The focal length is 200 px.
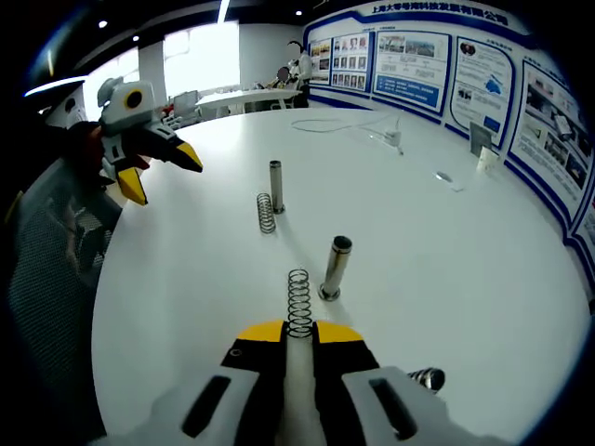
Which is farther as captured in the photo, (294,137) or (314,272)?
(294,137)

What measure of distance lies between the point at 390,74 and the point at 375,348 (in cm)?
282.7

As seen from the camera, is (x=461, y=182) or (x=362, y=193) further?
(x=461, y=182)

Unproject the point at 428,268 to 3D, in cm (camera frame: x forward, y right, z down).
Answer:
(16.2, 12.6, 4.0)

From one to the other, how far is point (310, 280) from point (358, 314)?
1.88 inches

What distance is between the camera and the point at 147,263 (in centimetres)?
15.6

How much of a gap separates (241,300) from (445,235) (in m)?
0.238

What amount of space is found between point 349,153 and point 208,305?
13.51 inches

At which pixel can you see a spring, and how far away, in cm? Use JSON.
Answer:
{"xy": [297, 299], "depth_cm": 14.2}

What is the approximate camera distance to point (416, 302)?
0.448 feet

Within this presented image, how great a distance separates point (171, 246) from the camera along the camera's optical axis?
6.88 inches

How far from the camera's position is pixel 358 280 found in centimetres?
15.5

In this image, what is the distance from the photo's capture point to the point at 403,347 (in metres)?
0.110

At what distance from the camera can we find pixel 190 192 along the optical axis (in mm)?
248

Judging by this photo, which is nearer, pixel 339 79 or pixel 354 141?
pixel 354 141

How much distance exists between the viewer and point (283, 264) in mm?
166

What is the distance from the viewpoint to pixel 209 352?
106 millimetres

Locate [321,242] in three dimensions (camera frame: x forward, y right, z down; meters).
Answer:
(0.185, 0.019, 0.014)
